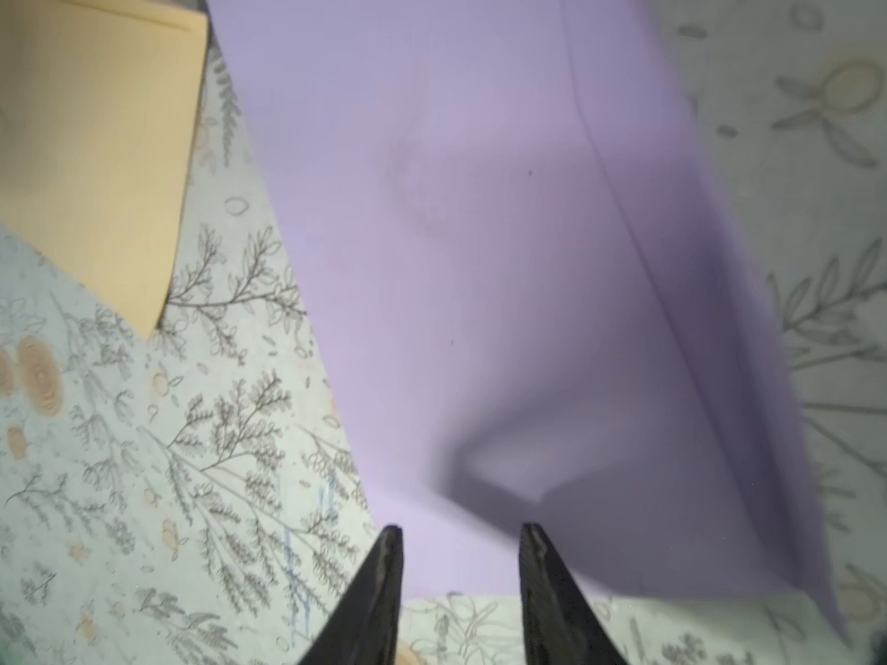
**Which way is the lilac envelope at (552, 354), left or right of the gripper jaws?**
right

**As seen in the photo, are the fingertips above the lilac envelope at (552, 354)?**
no

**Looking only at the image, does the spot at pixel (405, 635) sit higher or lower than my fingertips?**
lower

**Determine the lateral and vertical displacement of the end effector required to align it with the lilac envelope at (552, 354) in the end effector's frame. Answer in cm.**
2.2 centimetres to the right, 4.1 centimetres up

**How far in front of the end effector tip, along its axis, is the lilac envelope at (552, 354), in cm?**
1.9 centimetres

